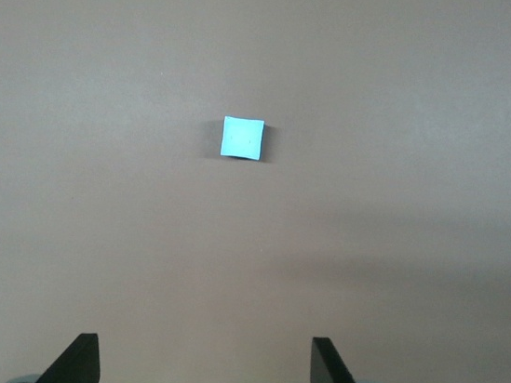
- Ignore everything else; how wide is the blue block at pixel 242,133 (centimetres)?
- around 5.9 centimetres
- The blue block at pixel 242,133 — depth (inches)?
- around 21.8 inches
